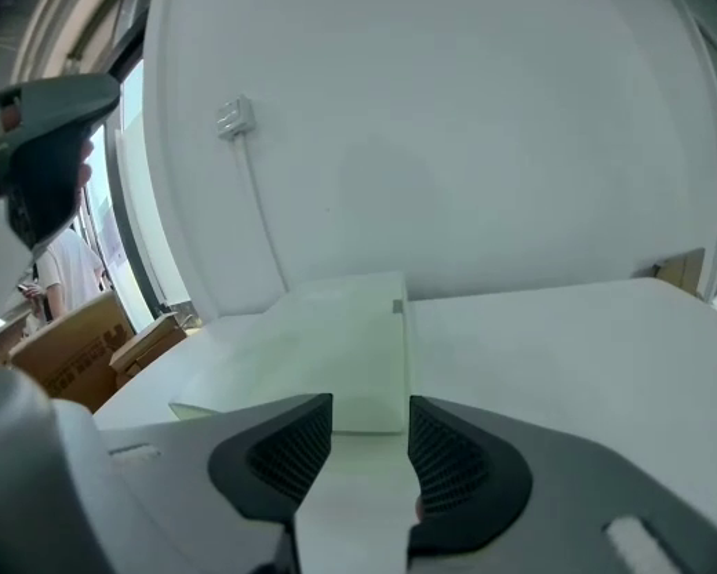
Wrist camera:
Pick the farther one: point (517, 338) or point (233, 203).
1: point (233, 203)
2: point (517, 338)
Answer:
1
How far off is point (334, 206) from whoever took this picture?
1: 17.5 inches
2: 4.2 inches
3: 10.9 inches
4: 6.8 inches
Answer:
1
What distance is point (305, 175) from the camera at?
1: 7.9 inches
2: 16.9 inches
Answer:
2
Need to know if point (215, 351) is further from the camera than point (428, 104).
1: Yes
2: No
Answer:
1
Estimate the real-world distance between point (215, 351) and point (497, 388).
1: 12.7 inches
2: 7.5 inches
3: 21.6 inches
Answer:
3
Can you tell how far point (497, 388) is from the camera?
1: 7.6 inches
2: 16.5 inches
3: 36.0 inches
Answer:
1
How far would I have to move to get from point (517, 338) to point (334, 206) in a straight line?
1: 35.1 inches
2: 16.8 inches
Answer:
2
